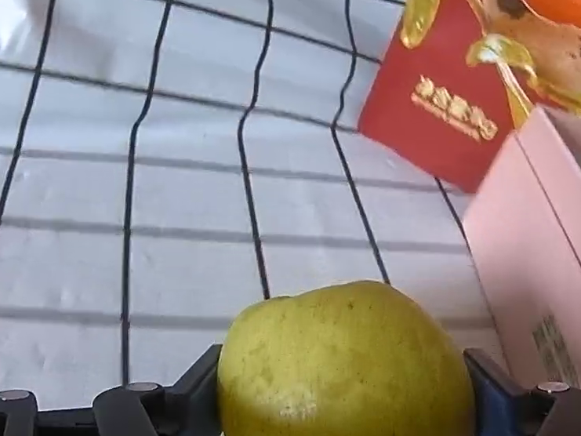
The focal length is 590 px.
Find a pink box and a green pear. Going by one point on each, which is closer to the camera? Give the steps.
Pink box: at (569, 194), depth: about 18.6 cm
Green pear: at (347, 406), depth: about 10.5 cm
Comparison: 10.5 < 18.6
Answer: green pear
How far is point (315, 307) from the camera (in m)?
0.117
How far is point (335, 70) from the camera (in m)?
0.271
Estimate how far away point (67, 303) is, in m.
0.165
